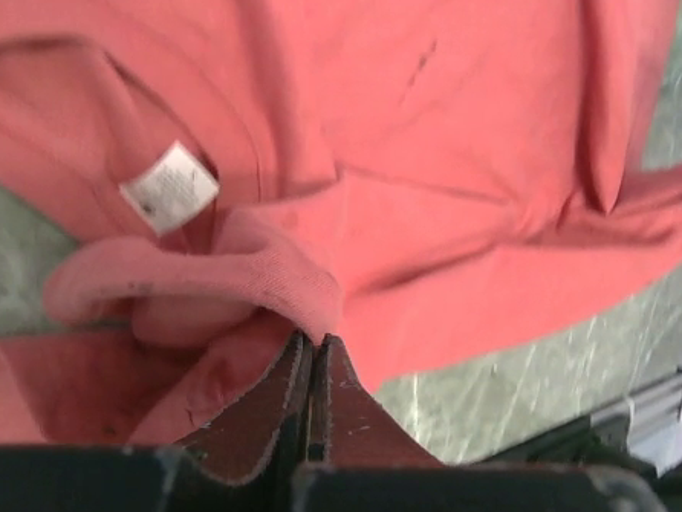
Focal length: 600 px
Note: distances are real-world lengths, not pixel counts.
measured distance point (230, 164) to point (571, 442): 448 mm
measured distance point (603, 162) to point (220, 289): 367 mm
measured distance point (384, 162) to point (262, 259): 172 mm
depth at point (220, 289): 169 mm
